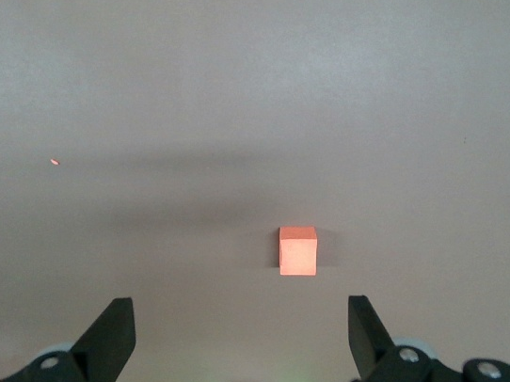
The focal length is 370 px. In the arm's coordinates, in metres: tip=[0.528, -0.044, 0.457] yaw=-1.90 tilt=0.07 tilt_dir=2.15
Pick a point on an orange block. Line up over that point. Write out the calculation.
Orange block: pixel (297, 239)
Spot straight below the gripper: (268, 158)
Gap right in the image ≈ 0.047 m
Gap up in the image ≈ -0.126 m
Image right, in the arm's axes = (cos(yaw), sin(yaw)) = (cos(-1.90), sin(-1.90)) = (-0.323, -0.946)
Image up, in the arm's axes = (-sin(yaw), cos(yaw)) = (0.946, -0.323)
Move = gap right · image right + gap up · image up = 0.047 · (-0.323, -0.946) + (-0.126) · (0.946, -0.323) = (-0.134, -0.004) m
Target = tip + move = (0.528, -0.044) + (-0.134, -0.004) = (0.394, -0.048) m
Distance to move = √((-0.134)² + (-0.004)²) = 0.134 m
Already lined up (within 0.02 m)? 0.134 ≥ 0.02, so no
